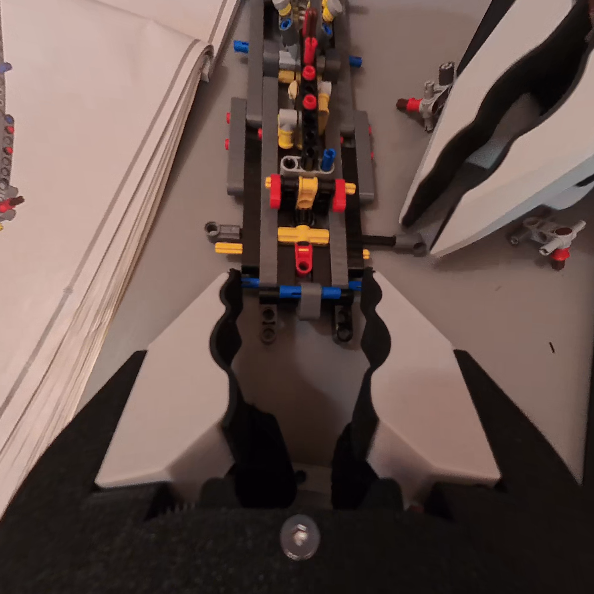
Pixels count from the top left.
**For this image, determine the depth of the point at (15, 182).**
Around 15.2 cm.

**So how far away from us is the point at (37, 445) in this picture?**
Looks like 12.6 cm.

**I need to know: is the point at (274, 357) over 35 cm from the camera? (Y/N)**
N

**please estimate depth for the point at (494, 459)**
Looks like 6.2 cm.

